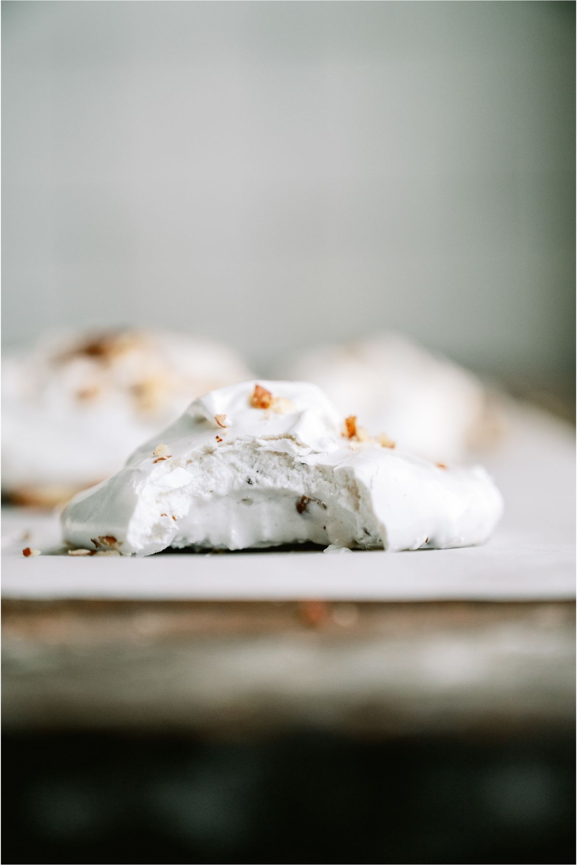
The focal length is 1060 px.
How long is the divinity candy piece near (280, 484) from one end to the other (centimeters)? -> ~7.1 cm
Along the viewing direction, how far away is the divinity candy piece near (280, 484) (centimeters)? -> ~17.9 cm
